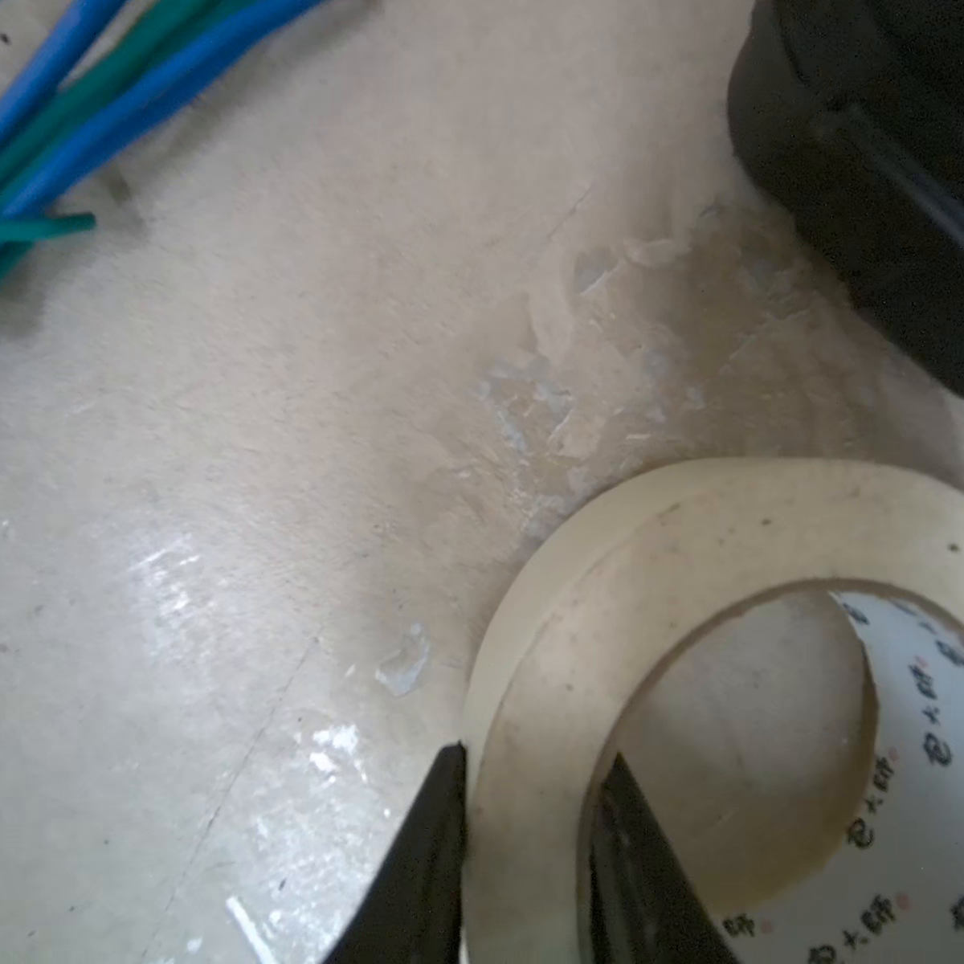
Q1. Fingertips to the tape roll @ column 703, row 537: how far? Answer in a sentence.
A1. Distance from the claw tips to the tape roll @ column 703, row 537 is estimated at 0.050 meters.

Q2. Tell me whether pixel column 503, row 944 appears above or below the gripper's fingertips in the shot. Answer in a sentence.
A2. In the shot, pixel column 503, row 944 is below the gripper's fingertips.

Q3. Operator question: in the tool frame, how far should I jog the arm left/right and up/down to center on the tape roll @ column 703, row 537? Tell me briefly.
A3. You'd move 0.026 meters to the right and 0.043 meters up.

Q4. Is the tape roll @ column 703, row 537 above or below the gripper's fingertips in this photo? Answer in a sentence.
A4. In the photo, the tape roll @ column 703, row 537 is above the gripper's fingertips.

